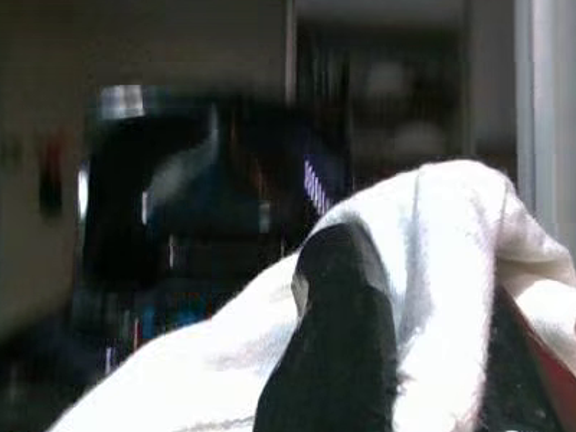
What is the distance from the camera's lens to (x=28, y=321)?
86.1cm

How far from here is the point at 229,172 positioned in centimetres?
100.6

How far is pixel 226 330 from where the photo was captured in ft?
0.344

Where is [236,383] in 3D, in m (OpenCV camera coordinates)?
(-0.008, 0.025, 0.089)

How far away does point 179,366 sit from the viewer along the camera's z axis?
10.1 cm

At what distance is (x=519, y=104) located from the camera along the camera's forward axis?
653 mm

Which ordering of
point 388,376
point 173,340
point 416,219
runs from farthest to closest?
point 173,340
point 416,219
point 388,376

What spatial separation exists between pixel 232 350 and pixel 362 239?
0.108 ft

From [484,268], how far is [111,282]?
94.3 cm

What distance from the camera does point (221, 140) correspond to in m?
1.012

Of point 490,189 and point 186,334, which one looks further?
point 186,334

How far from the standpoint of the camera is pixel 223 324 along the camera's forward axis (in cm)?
10.7

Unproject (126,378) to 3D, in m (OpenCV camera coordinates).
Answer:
(-0.028, 0.028, 0.104)

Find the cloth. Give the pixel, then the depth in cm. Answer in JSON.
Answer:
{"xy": [429, 295], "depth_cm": 6.2}

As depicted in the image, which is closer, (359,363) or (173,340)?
(359,363)

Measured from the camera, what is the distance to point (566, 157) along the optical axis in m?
0.584

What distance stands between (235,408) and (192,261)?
0.906 meters

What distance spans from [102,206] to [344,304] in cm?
94.9
